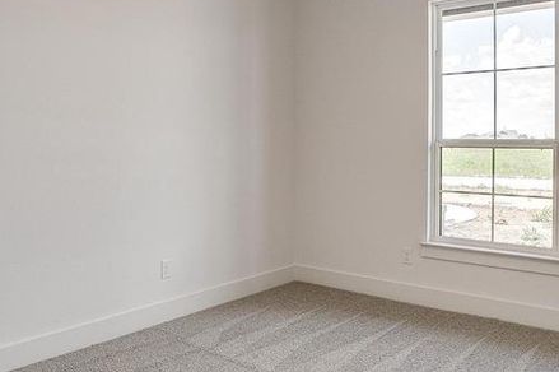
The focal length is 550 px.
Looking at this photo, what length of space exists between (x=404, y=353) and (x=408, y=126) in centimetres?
169

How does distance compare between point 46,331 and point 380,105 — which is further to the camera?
point 380,105

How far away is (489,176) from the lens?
392cm

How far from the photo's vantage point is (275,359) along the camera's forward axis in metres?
3.13

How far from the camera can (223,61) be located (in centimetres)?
408

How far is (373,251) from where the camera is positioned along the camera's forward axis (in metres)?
4.38

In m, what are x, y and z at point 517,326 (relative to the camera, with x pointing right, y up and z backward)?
(1.53, -0.90, -3.69)

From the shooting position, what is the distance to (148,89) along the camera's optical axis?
3.54m

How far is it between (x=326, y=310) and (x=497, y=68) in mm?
2082

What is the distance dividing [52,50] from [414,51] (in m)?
2.54

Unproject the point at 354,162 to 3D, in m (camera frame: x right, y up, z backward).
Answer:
(0.60, 0.20, -4.44)

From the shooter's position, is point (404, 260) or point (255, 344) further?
point (404, 260)

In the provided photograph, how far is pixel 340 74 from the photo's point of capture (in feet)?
14.6

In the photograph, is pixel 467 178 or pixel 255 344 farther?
pixel 467 178

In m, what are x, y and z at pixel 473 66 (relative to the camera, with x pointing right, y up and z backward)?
(1.38, 0.86, -3.93)

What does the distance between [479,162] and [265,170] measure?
5.39 feet

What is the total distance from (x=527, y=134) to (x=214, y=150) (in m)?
2.18

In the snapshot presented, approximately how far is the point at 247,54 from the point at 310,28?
2.23 feet

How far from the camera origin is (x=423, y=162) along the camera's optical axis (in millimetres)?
4088

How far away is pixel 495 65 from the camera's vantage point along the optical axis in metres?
3.83

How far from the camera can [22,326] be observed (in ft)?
9.77
